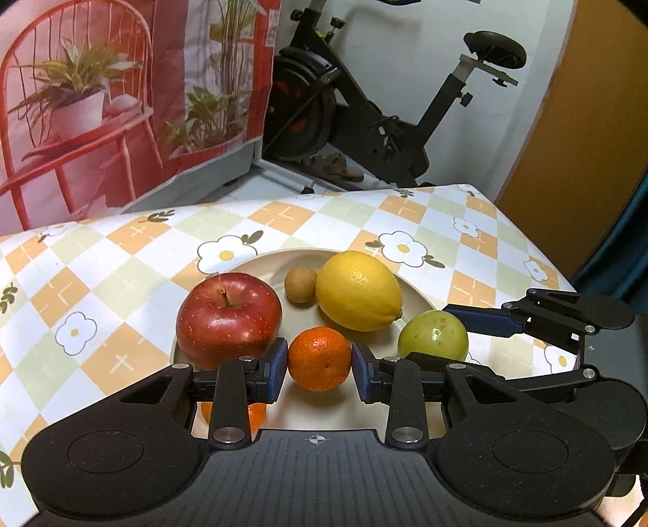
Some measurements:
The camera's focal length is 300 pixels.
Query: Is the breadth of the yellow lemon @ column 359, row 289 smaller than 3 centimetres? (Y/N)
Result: N
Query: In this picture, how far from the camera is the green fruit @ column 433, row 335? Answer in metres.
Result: 0.169 metres
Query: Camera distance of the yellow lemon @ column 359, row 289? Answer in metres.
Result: 0.197 metres
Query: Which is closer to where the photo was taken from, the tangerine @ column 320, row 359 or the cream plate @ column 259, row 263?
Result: the tangerine
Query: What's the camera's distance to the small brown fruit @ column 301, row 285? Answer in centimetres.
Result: 22.8 centimetres
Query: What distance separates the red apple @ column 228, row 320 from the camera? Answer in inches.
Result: 6.1 inches
